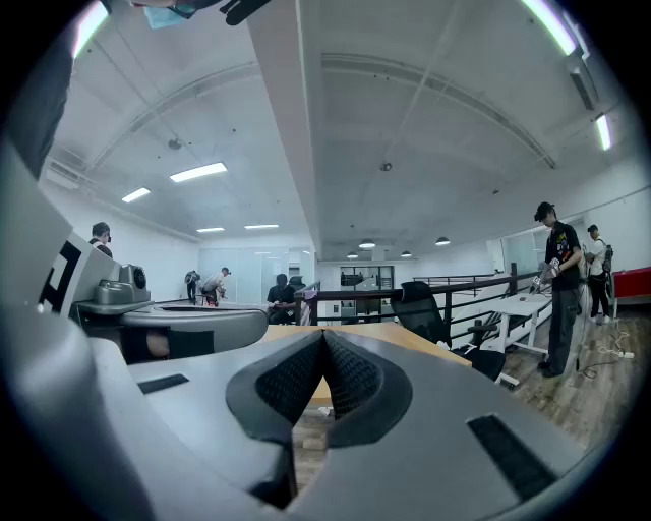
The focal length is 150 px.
What depth would a depth sensor at the camera report for point (390, 206)? -> About 4.37 meters from the camera.
Depth check: which is nearer the camera, the table at (361, 330) or point (359, 198)? -> The table at (361, 330) is closer to the camera.
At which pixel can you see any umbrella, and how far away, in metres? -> I don't see any umbrella in this image.
